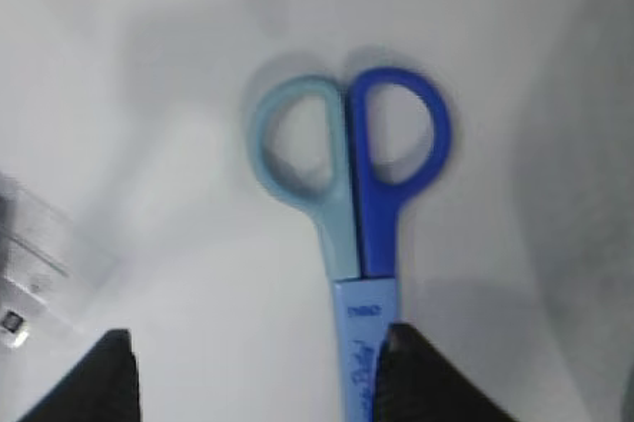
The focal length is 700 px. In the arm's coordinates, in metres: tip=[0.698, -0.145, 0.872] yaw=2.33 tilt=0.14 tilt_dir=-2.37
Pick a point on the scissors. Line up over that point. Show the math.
Scissors: pixel (357, 211)
Spot straight below the gripper: (247, 218)
Error right in the picture ~ 0.029 m
Error up in the picture ~ 0.003 m
Picture right, in the arm's axes = (cos(yaw), sin(yaw)) = (cos(2.33), sin(2.33)) = (-0.688, 0.725)
Picture up, in the arm's axes = (-sin(yaw), cos(yaw)) = (-0.725, -0.688)
Move = error right * picture right + error up * picture up = 0.029 * (-0.688, 0.725) + 0.003 * (-0.725, -0.688) = (-0.022, 0.019) m
Target = tip + move = (0.698, -0.145) + (-0.022, 0.019) = (0.676, -0.126) m
Length of the move = sqrt((-0.022)**2 + 0.019**2) = 0.029 m
Lined up already (within 0.02 m)? 0.029 >= 0.02, so no
